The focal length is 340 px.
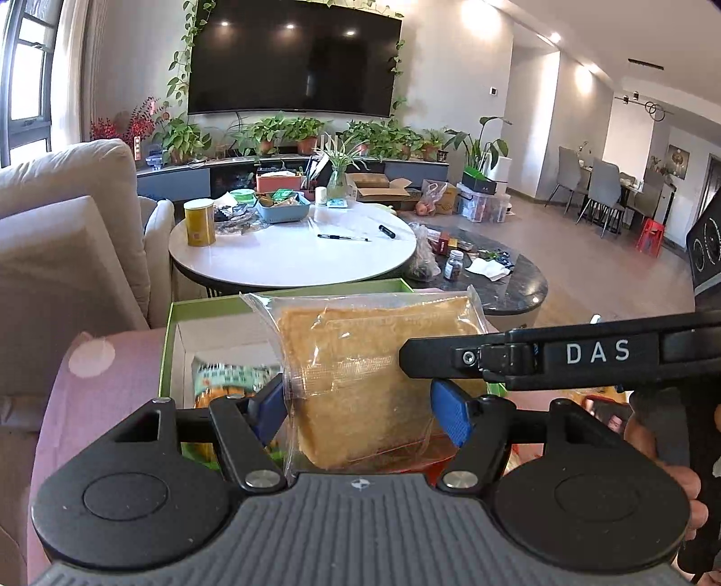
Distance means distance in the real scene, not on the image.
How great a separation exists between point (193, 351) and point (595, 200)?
14.582 ft

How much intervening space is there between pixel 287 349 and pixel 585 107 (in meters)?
5.41

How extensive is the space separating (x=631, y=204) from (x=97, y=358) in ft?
18.24

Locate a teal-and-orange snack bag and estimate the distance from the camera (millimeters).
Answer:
(225,383), 261 millimeters

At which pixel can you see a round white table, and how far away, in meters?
(293,262), 0.792 meters

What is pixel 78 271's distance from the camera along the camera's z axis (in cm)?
32.9

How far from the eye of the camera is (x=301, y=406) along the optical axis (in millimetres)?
125

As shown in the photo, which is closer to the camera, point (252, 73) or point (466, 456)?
point (466, 456)

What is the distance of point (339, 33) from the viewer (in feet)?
6.33

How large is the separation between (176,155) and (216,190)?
388 millimetres

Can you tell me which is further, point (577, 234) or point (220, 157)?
point (577, 234)

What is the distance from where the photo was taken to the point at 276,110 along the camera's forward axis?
2099mm

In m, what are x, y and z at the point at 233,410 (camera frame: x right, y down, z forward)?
(-0.037, 0.031, 0.090)

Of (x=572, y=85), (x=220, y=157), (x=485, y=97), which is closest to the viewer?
(x=220, y=157)

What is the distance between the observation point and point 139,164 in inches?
68.86

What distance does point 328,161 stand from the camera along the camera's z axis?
4.015ft

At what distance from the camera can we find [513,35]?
2.50m

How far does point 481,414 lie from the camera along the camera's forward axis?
91 mm

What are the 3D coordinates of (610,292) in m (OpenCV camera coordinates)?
(1.922, -0.081, 2.091)
